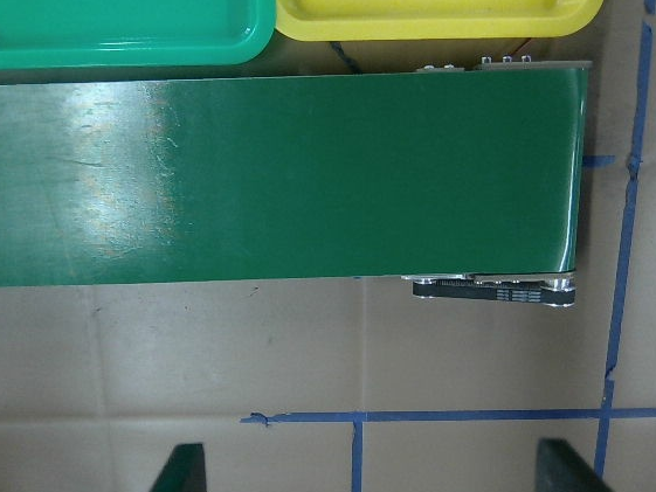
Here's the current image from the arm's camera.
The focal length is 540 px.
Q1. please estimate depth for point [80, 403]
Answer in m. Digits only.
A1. 0.519

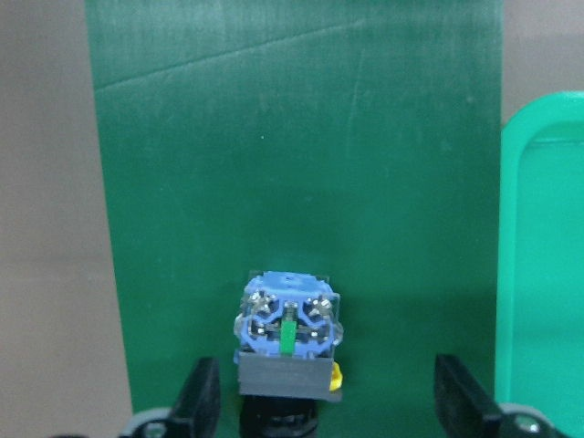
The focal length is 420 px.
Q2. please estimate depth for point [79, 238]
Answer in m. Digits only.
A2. 0.232

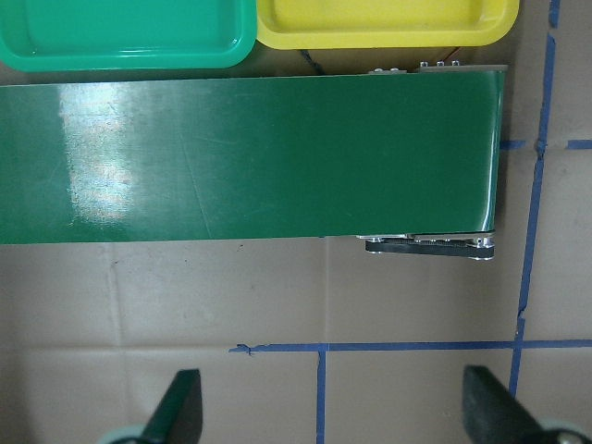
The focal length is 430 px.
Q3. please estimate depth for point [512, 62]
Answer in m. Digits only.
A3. 0.449

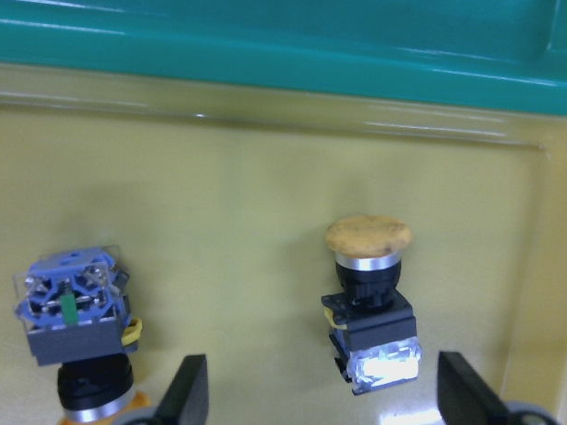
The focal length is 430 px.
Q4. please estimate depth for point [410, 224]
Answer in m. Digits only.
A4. 0.215

